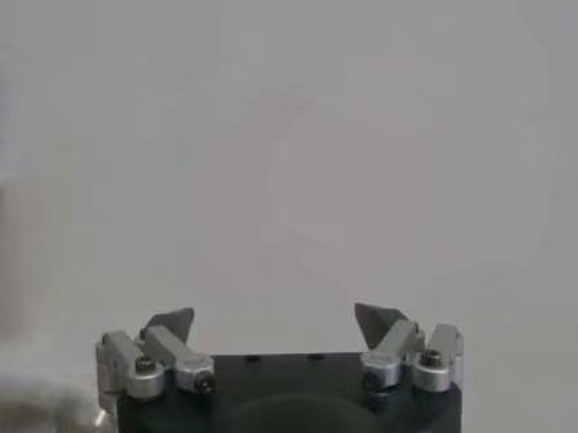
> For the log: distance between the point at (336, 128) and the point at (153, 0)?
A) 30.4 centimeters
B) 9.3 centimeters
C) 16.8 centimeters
A)
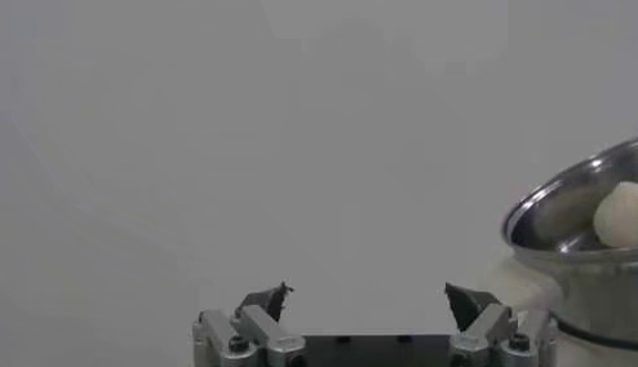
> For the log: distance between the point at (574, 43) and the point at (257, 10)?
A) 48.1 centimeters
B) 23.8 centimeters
A)
